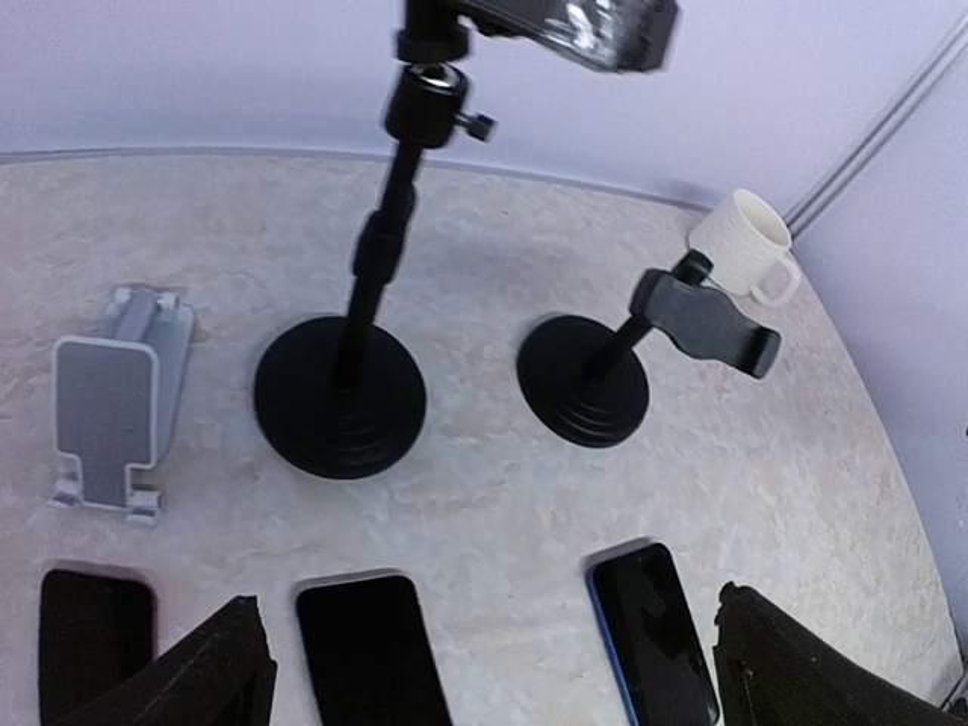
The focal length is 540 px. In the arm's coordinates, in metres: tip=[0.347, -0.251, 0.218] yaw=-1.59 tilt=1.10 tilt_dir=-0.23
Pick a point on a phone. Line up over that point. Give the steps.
Phone: at (640, 604)
Going straight down, the gripper lands at: (354, 661)
Gap right in the image ≈ 0.185 m
Gap up in the image ≈ 0.037 m
Image right, in the arm's axes = (cos(yaw), sin(yaw)) = (cos(-1.59), sin(-1.59)) = (-0.019, -1.000)
Image up, in the arm's axes = (-sin(yaw), cos(yaw)) = (1.000, -0.019)
Move = gap right × image right + gap up × image up = 0.185 × (-0.019, -1.000) + 0.037 × (1.000, -0.019) = (0.033, -0.186) m
Target = tip + move = (0.347, -0.251) + (0.033, -0.186) = (0.380, -0.437) m
Distance to move = √(0.033² + (-0.186)²) = 0.189 m
Already lined up (within 0.02 m)? 0.189 ≥ 0.02, so no
